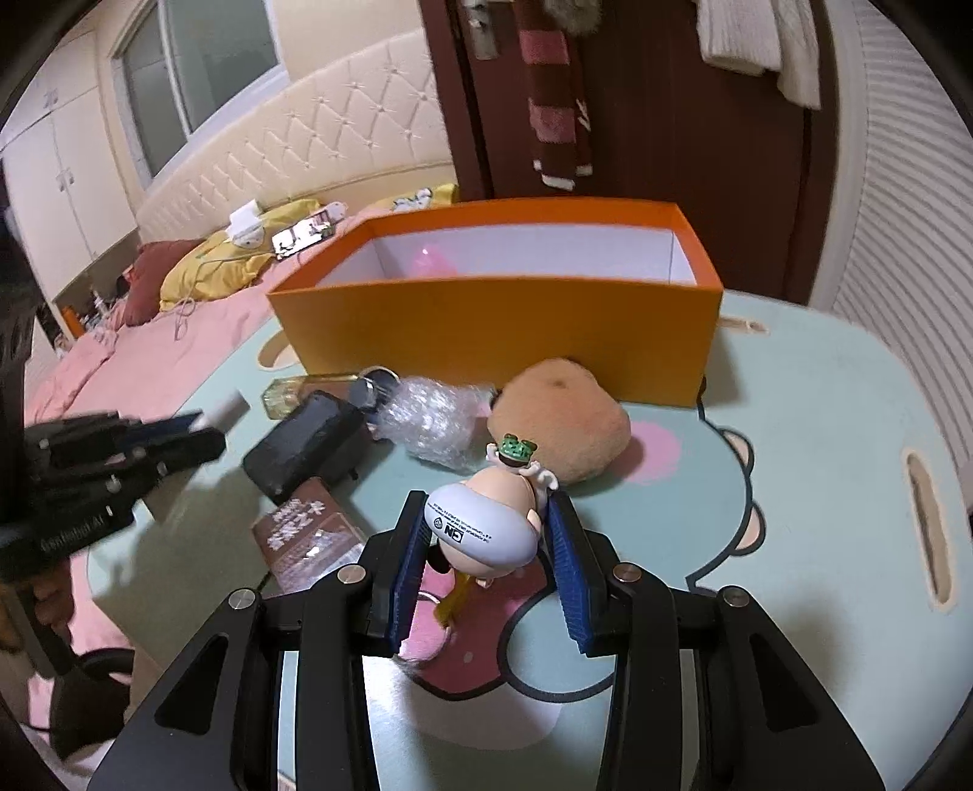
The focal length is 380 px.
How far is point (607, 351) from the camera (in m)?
0.153
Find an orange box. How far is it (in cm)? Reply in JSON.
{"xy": [467, 292], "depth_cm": 15.0}
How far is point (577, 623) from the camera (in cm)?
7.2
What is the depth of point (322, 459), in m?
0.149
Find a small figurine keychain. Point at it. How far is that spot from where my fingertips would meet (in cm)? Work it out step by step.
Where the fingertips would meet: pixel (487, 511), depth ≈ 12.9 cm
Small figurine keychain: pixel (484, 520), depth ≈ 9.4 cm
Forward = object depth − fingertip depth = 9.4 − 12.9 = -3.5 cm
Right of the fingertips ≈ -0.1 cm
Down from the fingertips ≈ -0.8 cm
Straight-line distance = √(forward² + right² + down²) = √((-3.5)² + (-0.1)² + (-0.8)²) = 3.6 cm
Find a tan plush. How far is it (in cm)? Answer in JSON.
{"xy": [552, 404], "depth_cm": 13.8}
